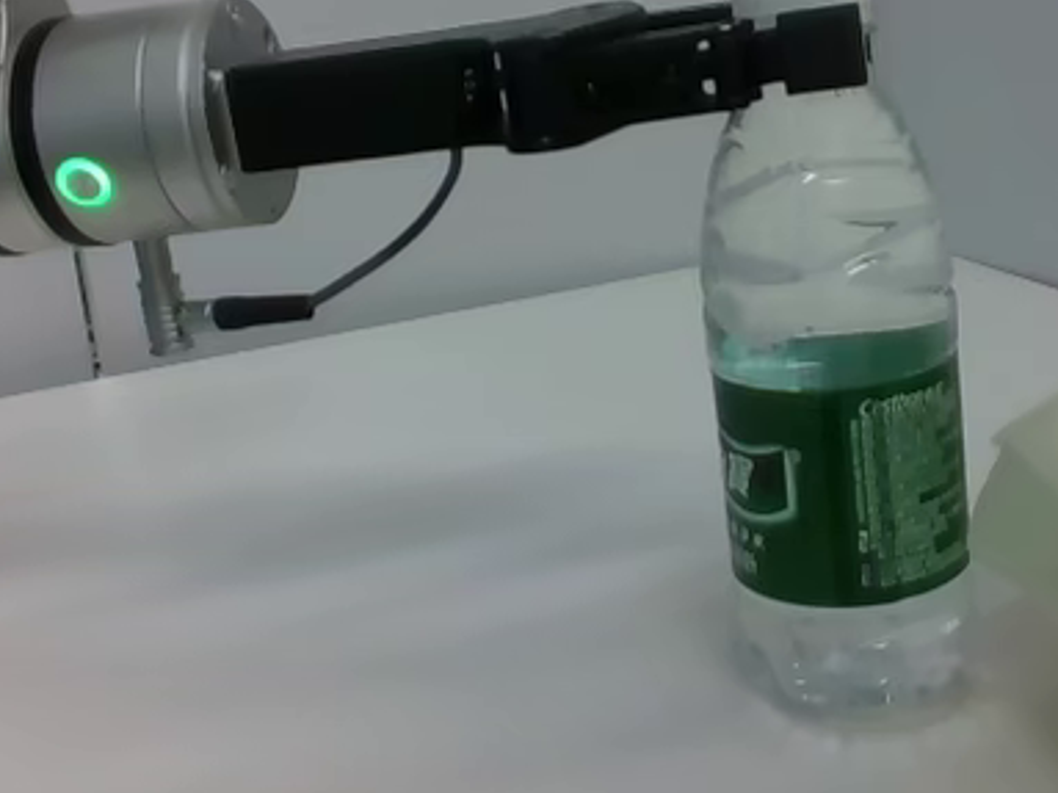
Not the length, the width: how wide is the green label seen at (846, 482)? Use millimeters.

54 millimeters

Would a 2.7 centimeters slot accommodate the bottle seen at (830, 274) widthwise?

no

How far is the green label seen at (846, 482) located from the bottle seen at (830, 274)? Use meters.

0.047 meters

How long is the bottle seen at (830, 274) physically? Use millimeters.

143 millimeters

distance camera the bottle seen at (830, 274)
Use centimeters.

37.0 centimeters

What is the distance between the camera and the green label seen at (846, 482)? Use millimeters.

374 millimeters

